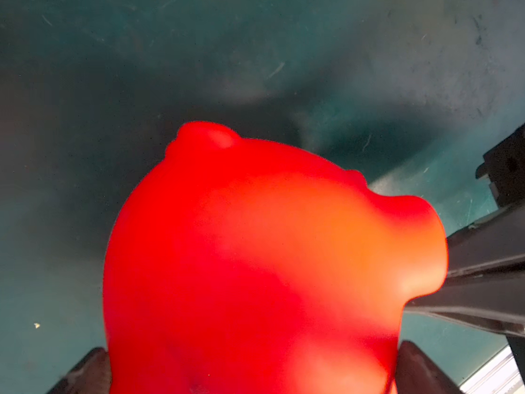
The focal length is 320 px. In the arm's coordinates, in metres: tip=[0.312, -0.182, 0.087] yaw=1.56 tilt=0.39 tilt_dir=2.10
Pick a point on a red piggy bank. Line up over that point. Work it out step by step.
Red piggy bank: at (266, 267)
Going straight down, the gripper lands at: (251, 336)
Offset right in the picture ≈ 0.002 m
Offset up in the picture ≈ 0.026 m
Picture right, in the arm's axes = (cos(yaw), sin(yaw)) = (cos(1.56), sin(1.56)) = (0.011, 1.000)
Picture up, in the arm's axes = (-sin(yaw), cos(yaw)) = (-1.000, 0.011)
Move = offset right × picture right + offset up × picture up = 0.002 × (0.011, 1.000) + 0.026 × (-1.000, 0.011) = (-0.026, 0.002) m
Goal = tip + move = (0.312, -0.182) + (-0.026, 0.002) = (0.286, -0.180) m
Distance to move = √((-0.026)² + 0.002²) = 0.026 m
Lined up to begin with (within 0.02 m)? 0.026 ≥ 0.02, so no
